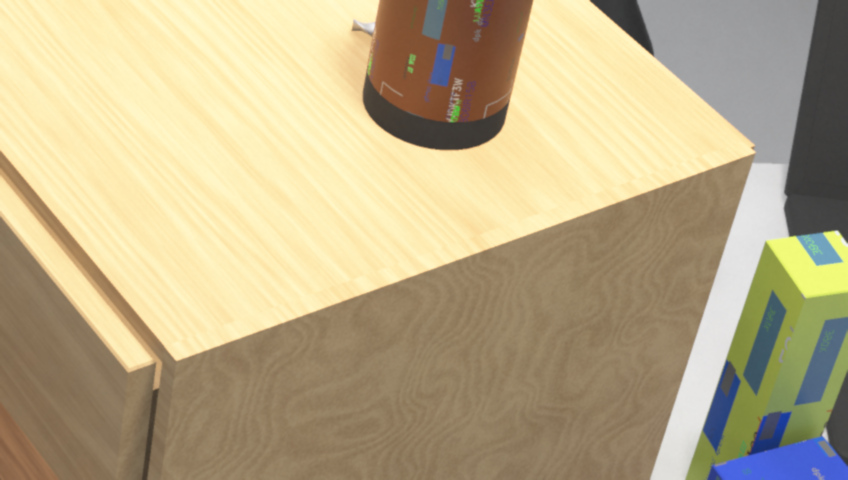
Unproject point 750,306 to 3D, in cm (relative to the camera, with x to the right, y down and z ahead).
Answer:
(16.8, 3.4, 121.5)

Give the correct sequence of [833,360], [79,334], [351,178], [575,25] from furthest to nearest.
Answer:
1. [833,360]
2. [575,25]
3. [351,178]
4. [79,334]

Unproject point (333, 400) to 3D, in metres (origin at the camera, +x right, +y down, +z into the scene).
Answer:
(-0.035, 0.063, 0.928)

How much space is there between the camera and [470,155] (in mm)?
971

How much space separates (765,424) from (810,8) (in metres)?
1.99

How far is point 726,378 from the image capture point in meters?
1.25

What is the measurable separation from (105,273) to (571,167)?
0.681 feet

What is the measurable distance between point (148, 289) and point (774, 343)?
1.396ft

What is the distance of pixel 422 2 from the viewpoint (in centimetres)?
92.9

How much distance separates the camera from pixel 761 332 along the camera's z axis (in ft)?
3.96

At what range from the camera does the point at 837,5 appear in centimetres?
148.9

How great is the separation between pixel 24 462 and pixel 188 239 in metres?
0.23

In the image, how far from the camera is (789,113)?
9.663ft

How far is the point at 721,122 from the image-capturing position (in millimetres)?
1018

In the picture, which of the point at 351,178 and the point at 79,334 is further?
the point at 351,178

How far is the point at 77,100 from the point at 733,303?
0.59 meters

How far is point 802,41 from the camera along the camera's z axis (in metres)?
3.07

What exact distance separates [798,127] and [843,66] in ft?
0.16

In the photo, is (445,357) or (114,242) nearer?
(114,242)

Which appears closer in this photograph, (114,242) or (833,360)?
(114,242)

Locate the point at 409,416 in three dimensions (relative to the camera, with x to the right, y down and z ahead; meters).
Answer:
(-0.006, 0.072, 0.968)

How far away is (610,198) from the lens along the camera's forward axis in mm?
964

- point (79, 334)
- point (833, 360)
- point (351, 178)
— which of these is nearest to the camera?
point (79, 334)
